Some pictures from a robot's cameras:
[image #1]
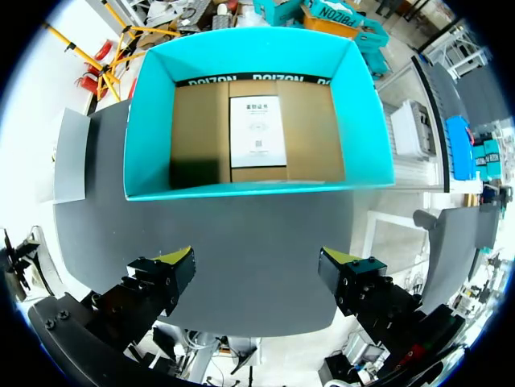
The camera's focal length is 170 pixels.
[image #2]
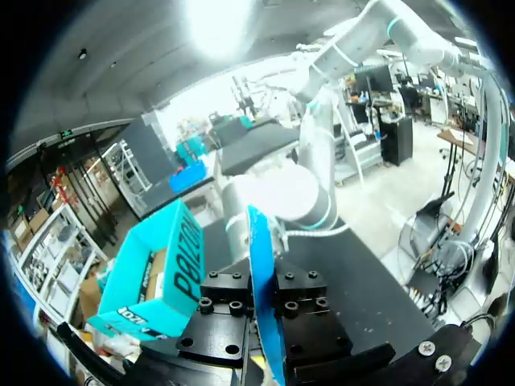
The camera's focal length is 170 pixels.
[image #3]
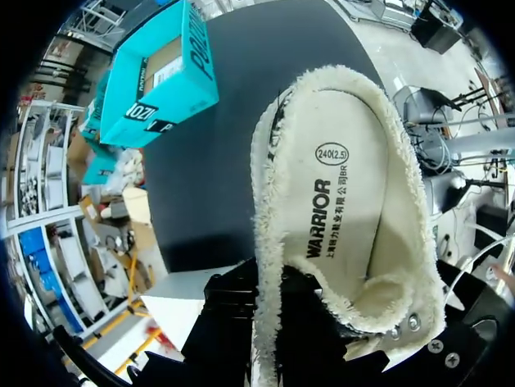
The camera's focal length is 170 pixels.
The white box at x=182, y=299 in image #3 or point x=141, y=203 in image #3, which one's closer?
white box at x=182, y=299 in image #3
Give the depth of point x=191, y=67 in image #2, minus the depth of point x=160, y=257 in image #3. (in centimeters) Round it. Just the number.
185
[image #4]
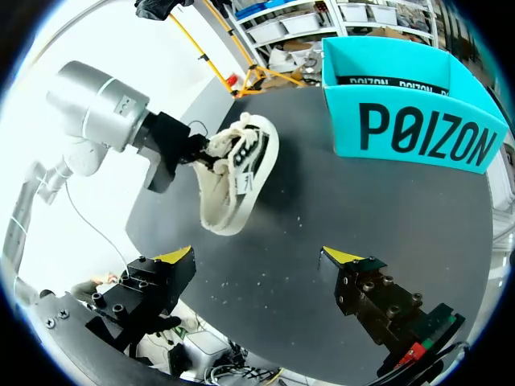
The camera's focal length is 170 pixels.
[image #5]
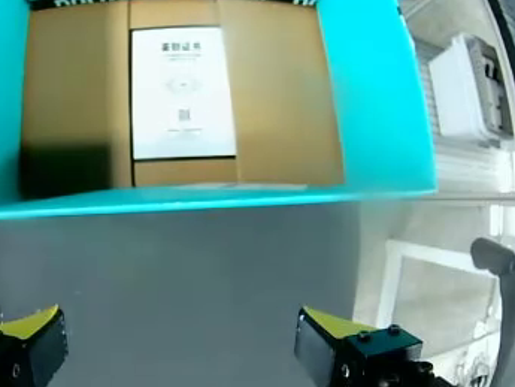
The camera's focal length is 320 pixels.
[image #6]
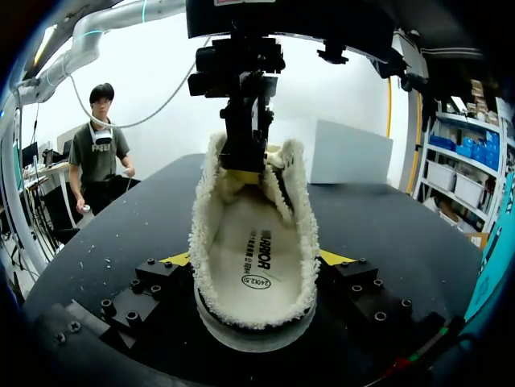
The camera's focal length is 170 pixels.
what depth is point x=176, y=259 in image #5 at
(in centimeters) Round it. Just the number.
34
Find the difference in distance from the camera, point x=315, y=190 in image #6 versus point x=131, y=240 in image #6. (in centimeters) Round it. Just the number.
18
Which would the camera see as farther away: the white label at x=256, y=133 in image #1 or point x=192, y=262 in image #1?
white label at x=256, y=133 in image #1
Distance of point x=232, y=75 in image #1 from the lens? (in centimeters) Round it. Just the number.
32
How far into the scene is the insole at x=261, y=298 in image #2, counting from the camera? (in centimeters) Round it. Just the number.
8
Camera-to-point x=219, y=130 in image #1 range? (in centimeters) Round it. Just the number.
35
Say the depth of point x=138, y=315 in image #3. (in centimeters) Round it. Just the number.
115
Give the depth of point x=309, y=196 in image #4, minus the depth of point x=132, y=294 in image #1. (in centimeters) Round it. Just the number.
24
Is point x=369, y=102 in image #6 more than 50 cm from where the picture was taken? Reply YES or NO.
YES.
